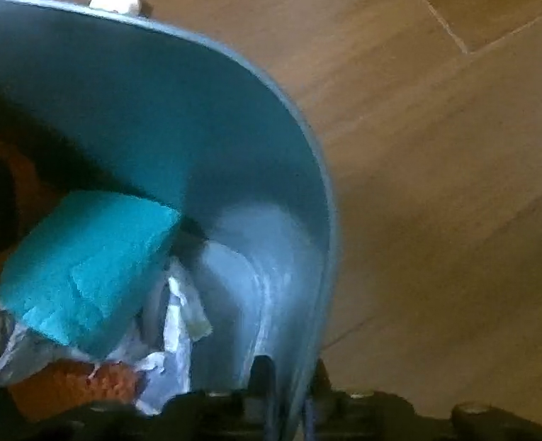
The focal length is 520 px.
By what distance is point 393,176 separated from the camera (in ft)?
1.193

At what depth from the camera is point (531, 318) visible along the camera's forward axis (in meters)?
0.341

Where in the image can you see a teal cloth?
[88,273]

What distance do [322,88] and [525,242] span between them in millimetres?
177

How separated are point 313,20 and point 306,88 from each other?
2.33 inches

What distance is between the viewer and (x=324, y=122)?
1.226 ft

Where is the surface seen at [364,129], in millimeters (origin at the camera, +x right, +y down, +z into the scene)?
(63, -63, 372)

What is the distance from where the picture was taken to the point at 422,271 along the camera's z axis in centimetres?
35.0

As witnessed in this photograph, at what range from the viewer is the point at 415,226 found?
356 mm

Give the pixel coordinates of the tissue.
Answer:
(115, 0)

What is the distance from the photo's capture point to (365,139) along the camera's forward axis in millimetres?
370

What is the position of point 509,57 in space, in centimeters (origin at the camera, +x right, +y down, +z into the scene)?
(18.0, -13.1, 38.2)

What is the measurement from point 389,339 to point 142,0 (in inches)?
12.18

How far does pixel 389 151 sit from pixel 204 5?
17.9cm

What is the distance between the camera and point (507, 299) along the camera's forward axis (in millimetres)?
344

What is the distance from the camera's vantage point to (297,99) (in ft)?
1.239

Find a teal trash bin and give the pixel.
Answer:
[229, 102]
